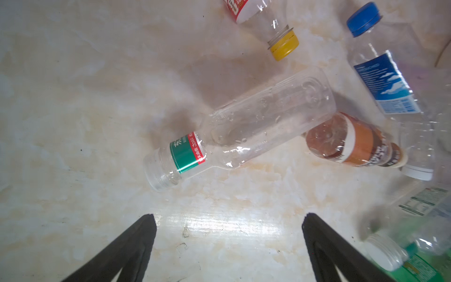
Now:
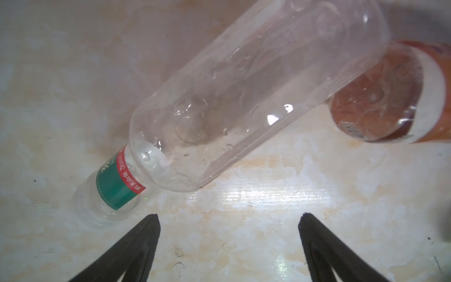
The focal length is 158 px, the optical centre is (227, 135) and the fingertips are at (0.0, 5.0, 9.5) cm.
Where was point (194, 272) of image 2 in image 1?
[193, 254]
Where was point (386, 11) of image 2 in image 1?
[334, 96]
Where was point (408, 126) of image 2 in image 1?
[341, 149]
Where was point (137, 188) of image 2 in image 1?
[200, 160]
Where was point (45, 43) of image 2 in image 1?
[138, 55]
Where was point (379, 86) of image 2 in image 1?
[330, 130]
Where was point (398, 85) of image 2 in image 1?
[338, 131]
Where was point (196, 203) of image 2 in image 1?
[210, 190]
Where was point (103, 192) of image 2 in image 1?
[177, 159]
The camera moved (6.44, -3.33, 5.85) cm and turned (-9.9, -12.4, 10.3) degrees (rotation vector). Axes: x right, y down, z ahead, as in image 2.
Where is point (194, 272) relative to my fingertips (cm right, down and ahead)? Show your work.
Same point in image 1: (193, 254)
Lens distortion: small
Without the rotation = (193, 254) rotated by (9.9, 12.4, -10.3) degrees = (246, 216)
Disparity in y = 216 - 272 = -56 px
Pixels from centre = 216 - 135 = 81 px
Depth = (focal length * move down - pixels from centre * move ahead) / disparity = (158 * (-3.33) - 81 * 5.85) / (-56) = (-526.14 - 473.85) / (-56) = -999.99 / (-56) = 17.9 cm
Right of the camera: about -3.8 cm
Down from the camera: about 14.7 cm
From the fingertips = (right, down, depth) - fingertips = (-3.8, 14.7, 17.9) - (0.0, 5.0, 9.5) = (-3.8, 9.7, 8.4) cm
Between the fingers? no
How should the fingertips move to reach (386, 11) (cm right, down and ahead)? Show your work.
Same point in image 1: (334, 96)
Lens distortion: small, but non-square pixels can throw off triangulation
Estimated depth: about 12.0 cm
Right of the camera: about 12.2 cm
Down from the camera: about -8.8 cm
From the fingertips = (right, down, depth) - fingertips = (12.2, -8.8, 12.0) - (0.0, 5.0, 9.5) = (12.2, -13.8, 2.5) cm
Between the fingers? no
